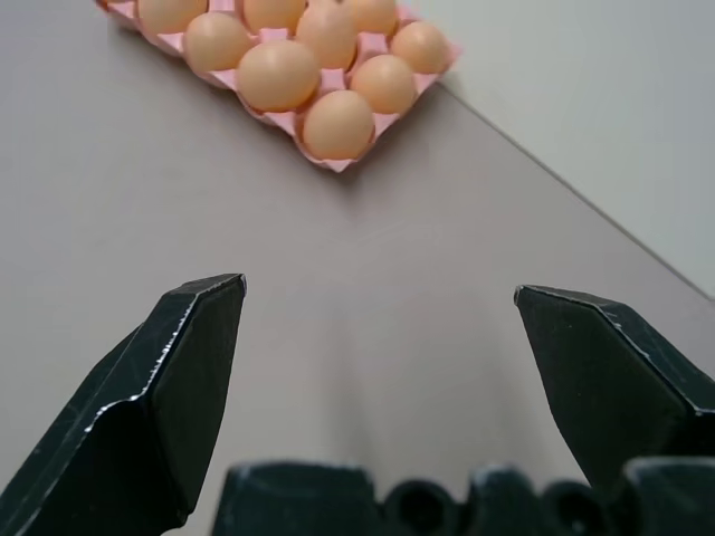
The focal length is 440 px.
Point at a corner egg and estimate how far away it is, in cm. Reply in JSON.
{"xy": [217, 41], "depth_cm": 26.2}
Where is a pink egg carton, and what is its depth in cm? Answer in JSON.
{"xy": [373, 45], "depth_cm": 28.6}
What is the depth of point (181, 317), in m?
0.068
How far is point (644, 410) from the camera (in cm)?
6.4
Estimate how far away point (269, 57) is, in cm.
25.3
